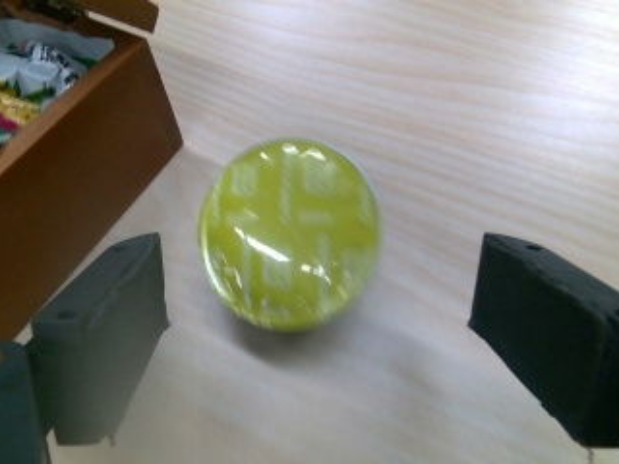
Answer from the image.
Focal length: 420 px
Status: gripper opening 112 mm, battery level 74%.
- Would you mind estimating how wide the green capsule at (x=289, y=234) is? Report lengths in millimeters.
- 51 mm
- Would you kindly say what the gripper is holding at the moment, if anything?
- Nothing; its jaws are open
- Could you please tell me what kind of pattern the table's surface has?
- Light wood grain
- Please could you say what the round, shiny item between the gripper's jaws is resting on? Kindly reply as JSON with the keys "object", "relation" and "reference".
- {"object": "round shiny item", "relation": "on", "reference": "table"}
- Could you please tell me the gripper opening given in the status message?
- 112 mm
